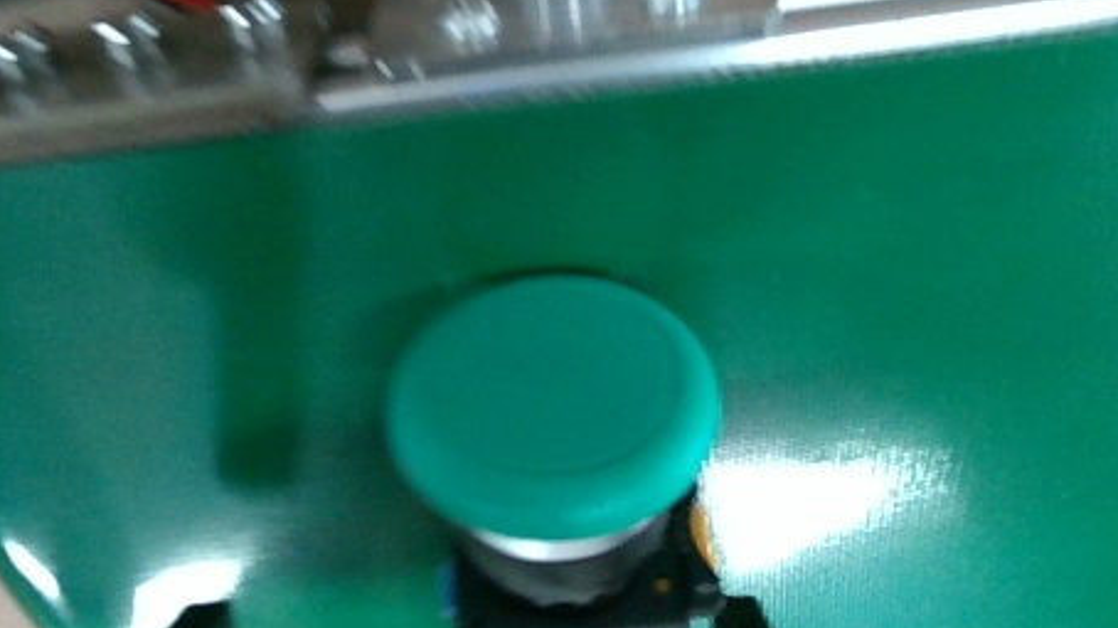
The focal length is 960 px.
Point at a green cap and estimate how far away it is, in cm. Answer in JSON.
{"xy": [555, 402], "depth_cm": 12.3}
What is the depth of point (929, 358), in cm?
13.7
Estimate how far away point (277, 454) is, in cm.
14.2
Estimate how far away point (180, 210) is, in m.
0.117
